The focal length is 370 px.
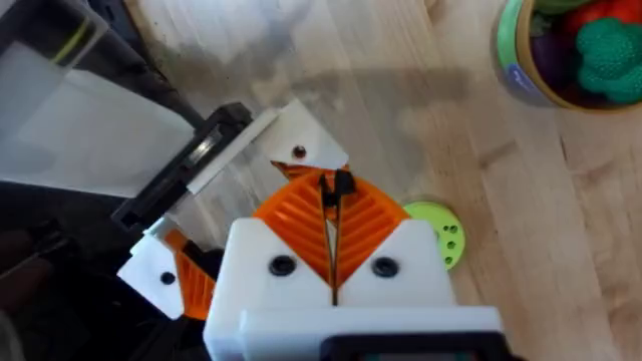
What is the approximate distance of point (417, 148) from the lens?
42.1 centimetres

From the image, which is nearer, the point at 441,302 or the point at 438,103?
the point at 441,302

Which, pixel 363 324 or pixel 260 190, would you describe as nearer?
pixel 363 324

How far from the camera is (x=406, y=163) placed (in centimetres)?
42.4

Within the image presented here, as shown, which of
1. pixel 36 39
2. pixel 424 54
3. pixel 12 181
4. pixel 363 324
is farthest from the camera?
pixel 424 54

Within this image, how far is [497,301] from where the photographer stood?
457 millimetres

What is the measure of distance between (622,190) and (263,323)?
49.3 cm

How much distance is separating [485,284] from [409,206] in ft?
0.469

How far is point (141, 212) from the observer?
23.8cm

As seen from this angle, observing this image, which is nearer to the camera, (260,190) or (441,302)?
(441,302)

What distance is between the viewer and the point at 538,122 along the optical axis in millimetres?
414

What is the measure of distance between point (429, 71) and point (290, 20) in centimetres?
16.2

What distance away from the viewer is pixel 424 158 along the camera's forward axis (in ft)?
1.386

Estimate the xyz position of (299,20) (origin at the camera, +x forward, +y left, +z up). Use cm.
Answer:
(39.5, 2.7, 16.7)

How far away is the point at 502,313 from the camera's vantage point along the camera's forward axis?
1.510 feet

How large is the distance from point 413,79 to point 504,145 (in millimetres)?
129

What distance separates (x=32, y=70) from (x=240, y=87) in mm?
288

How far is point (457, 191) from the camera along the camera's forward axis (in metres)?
0.430

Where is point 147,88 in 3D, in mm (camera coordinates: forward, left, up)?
(236, 114, 56)

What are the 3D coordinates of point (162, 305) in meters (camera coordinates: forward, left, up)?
(0.262, 0.117, -0.093)

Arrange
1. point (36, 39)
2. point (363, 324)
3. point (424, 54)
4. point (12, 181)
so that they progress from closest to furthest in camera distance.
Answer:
point (363, 324), point (36, 39), point (12, 181), point (424, 54)

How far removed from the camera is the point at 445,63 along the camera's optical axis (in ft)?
1.322

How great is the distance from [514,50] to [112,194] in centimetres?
33.5
